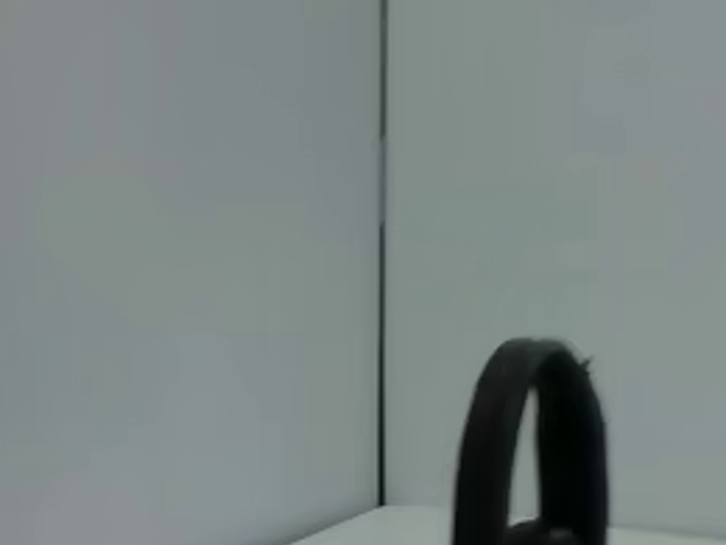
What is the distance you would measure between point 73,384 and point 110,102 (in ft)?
0.405

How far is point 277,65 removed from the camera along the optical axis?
84.4 centimetres

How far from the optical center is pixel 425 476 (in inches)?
37.47

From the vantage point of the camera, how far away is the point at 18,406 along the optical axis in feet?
2.259

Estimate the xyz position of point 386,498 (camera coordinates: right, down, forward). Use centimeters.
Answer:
(1.3, 12.8, 96.3)

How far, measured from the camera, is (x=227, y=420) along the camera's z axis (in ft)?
2.697

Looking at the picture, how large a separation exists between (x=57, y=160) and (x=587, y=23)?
31.4 cm

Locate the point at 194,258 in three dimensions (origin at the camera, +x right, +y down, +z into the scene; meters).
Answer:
(-0.079, -0.007, 0.791)

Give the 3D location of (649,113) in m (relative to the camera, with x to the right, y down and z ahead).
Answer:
(0.143, -0.080, 0.877)

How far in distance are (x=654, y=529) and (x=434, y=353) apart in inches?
5.81

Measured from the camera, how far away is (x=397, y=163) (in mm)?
941

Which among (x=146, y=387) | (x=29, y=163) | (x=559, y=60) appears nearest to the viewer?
(x=29, y=163)

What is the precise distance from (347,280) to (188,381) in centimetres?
15.1

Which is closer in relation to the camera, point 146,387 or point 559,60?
point 146,387

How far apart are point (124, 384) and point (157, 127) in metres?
0.117

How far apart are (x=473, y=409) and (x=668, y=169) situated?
0.477 meters

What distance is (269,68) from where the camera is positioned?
839 mm

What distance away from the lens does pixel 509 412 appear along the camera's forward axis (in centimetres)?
42.1

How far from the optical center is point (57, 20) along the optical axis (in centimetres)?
69.7

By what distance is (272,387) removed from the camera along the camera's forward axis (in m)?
0.856

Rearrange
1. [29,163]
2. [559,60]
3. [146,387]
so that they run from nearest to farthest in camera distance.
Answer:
[29,163] < [146,387] < [559,60]

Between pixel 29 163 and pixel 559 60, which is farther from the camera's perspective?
pixel 559 60
